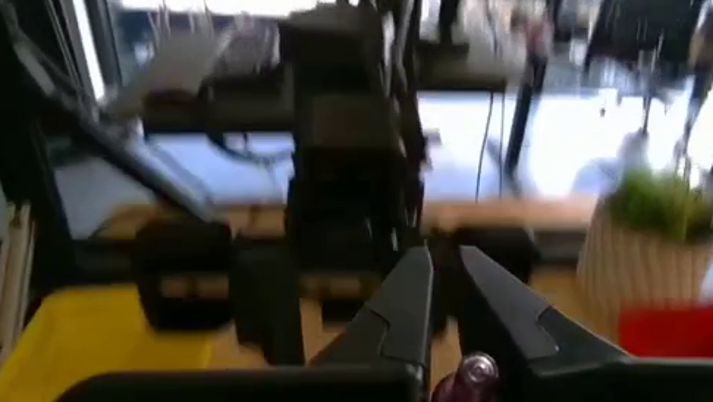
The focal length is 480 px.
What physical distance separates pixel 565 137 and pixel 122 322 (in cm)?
321.8

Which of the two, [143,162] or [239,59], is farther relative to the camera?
[239,59]

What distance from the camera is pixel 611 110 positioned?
3.49 metres

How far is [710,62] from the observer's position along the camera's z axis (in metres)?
2.11

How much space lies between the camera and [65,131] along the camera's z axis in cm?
46.7

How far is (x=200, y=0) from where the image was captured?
317.8cm

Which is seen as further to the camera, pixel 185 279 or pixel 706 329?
pixel 706 329

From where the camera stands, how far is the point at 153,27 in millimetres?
3244

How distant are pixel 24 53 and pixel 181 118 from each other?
0.40 meters

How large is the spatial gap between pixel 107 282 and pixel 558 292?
1.715 feet

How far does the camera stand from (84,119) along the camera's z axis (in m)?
0.47

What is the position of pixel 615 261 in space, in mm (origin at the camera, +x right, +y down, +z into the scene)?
(279, 66, 490)

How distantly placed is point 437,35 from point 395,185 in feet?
2.99

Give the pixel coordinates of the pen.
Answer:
(470, 390)

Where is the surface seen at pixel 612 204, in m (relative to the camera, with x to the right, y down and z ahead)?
(0.283, 0.004, 0.501)

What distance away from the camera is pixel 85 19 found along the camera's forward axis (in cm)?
309.9

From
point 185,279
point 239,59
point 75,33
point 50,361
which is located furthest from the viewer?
point 75,33

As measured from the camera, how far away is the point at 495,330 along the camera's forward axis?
2.69 inches
